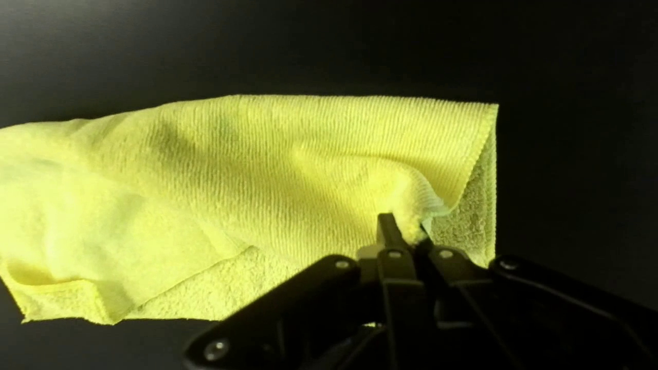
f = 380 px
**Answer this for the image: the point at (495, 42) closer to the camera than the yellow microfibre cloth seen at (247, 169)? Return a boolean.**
True

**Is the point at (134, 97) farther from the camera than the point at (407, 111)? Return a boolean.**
True

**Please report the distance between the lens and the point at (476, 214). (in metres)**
Approximately 0.190 m.

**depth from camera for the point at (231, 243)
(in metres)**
Approximately 0.218 m.

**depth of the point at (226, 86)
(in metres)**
Approximately 0.195 m.

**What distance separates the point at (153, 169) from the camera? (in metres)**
Approximately 0.192 m.

